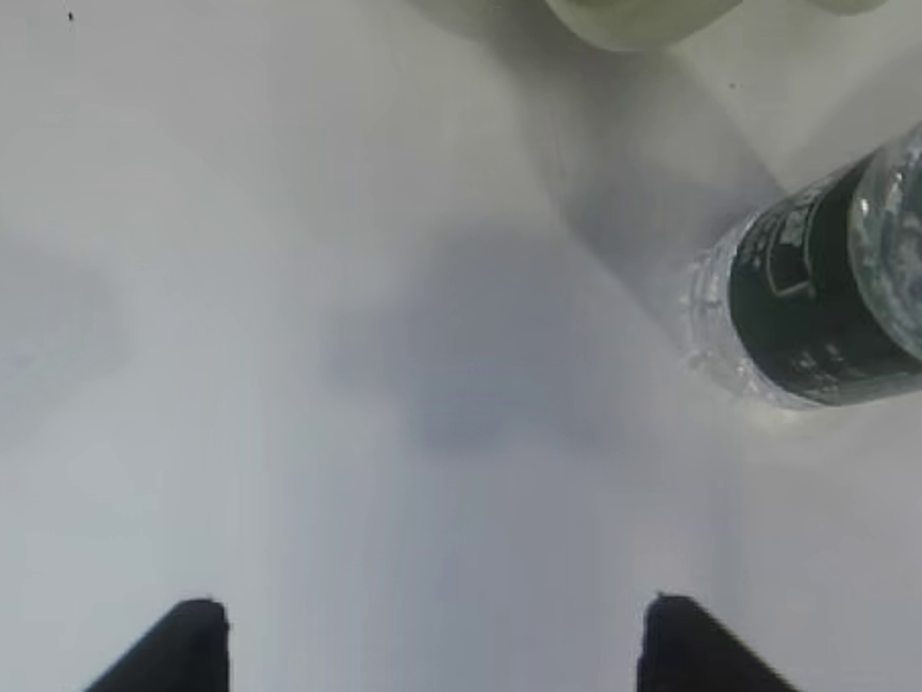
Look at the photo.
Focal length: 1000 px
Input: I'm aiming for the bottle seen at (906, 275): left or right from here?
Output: right
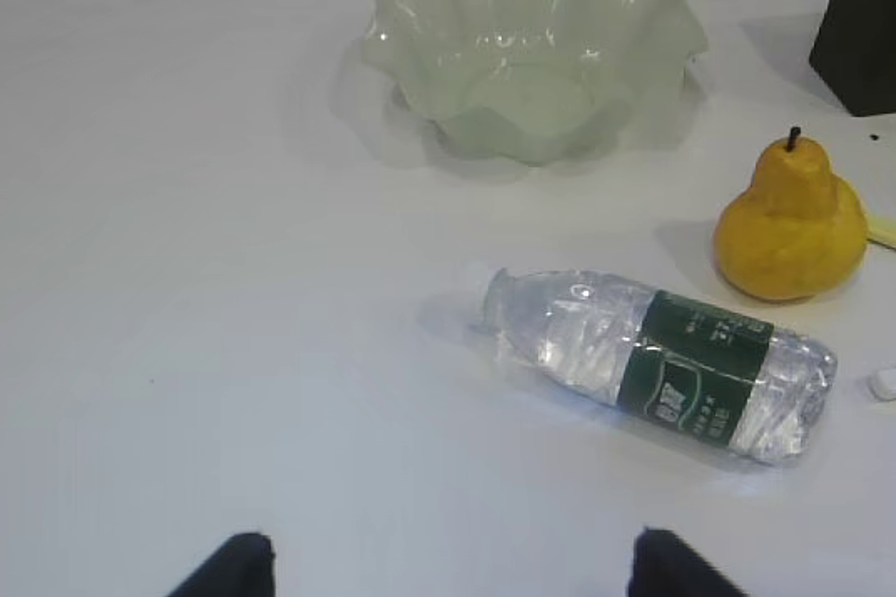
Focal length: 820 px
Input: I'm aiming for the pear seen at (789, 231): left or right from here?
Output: right
